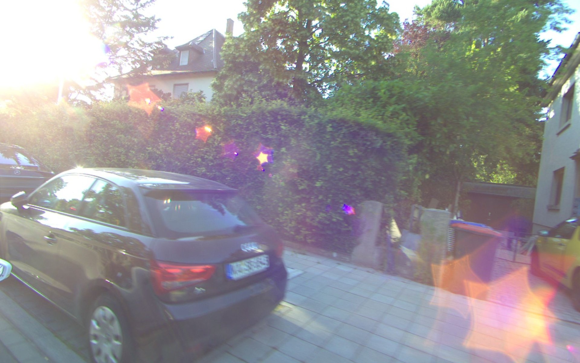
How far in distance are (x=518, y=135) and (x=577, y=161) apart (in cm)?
413

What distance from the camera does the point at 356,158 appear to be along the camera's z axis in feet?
18.3

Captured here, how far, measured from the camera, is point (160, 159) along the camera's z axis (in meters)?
8.36

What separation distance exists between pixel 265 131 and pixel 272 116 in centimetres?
35

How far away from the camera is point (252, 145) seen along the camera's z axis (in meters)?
6.62

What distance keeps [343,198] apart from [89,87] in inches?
695

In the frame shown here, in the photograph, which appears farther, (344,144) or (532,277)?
(532,277)

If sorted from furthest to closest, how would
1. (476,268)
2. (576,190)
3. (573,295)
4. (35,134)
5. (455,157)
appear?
(35,134)
(576,190)
(455,157)
(573,295)
(476,268)

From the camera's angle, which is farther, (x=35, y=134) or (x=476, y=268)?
(x=35, y=134)

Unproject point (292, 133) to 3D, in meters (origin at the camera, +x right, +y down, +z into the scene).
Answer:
(0.03, -1.12, 6.18)

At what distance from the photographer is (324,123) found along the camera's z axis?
5849 mm

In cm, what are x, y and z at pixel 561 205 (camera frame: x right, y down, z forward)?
(977, 56, 1078)

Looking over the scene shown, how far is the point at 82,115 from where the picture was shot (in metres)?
10.8

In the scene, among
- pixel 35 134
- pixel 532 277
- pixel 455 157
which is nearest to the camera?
pixel 532 277

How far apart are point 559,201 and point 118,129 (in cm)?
1678

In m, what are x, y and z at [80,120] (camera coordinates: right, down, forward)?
(-7.56, -2.37, 10.71)

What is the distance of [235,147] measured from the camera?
704 cm

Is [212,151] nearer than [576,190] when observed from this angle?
Yes

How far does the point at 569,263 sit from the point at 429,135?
3.35 meters

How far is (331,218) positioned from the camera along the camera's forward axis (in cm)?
578

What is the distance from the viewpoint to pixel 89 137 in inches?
403

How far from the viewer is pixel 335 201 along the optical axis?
5.81m

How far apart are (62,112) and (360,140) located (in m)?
12.1
